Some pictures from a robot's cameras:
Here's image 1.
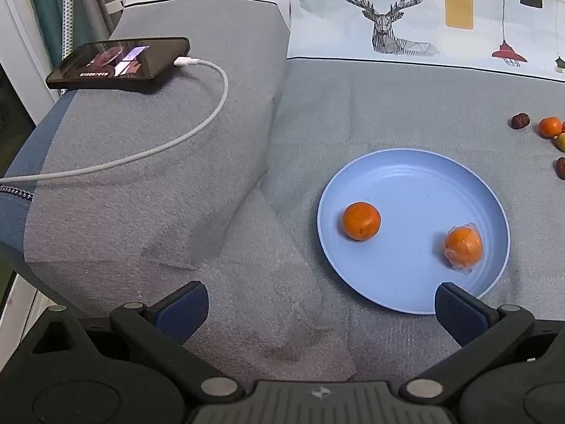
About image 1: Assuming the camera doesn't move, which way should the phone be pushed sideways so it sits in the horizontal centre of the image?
Right
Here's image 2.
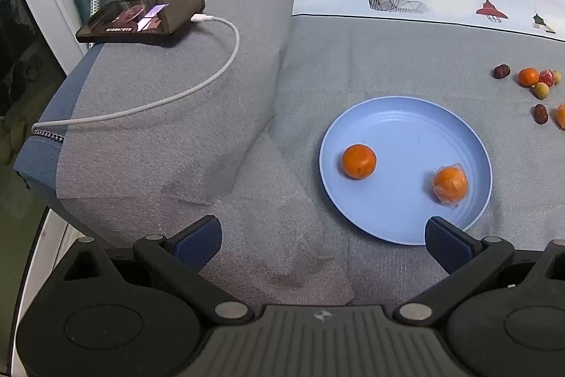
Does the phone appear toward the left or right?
Left
